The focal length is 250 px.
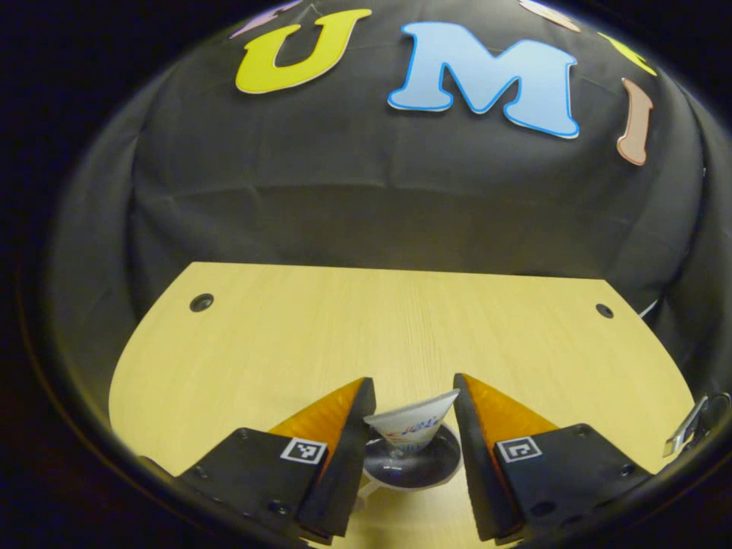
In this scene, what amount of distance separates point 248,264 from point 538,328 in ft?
2.198

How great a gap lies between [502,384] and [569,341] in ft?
0.615

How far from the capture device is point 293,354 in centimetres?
33.5

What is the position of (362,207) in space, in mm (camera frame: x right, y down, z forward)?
(-11, -163, 510)

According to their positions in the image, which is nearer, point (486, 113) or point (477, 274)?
point (486, 113)

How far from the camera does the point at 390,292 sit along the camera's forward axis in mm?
474

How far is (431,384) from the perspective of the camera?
0.282 meters

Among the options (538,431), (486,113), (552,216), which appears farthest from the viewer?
(552,216)

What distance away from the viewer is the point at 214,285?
19.31 inches

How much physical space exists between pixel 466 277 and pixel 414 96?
1.538 ft

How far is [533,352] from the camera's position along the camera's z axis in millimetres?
306

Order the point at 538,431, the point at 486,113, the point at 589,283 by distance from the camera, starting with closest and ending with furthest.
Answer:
the point at 538,431
the point at 486,113
the point at 589,283

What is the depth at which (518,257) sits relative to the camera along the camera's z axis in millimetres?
494

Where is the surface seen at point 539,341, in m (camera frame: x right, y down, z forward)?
(0.291, 0.133, 0.324)

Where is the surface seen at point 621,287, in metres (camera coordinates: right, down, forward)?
(0.799, 0.040, 0.451)

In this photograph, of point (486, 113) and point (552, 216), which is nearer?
point (486, 113)

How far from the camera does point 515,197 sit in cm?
42.1

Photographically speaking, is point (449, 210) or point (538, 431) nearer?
point (538, 431)

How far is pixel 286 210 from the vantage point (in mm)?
533

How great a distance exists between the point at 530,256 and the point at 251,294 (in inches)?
25.03

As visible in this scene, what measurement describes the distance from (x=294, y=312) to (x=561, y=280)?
644 mm

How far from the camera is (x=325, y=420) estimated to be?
9.6 centimetres

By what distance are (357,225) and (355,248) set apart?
64 mm
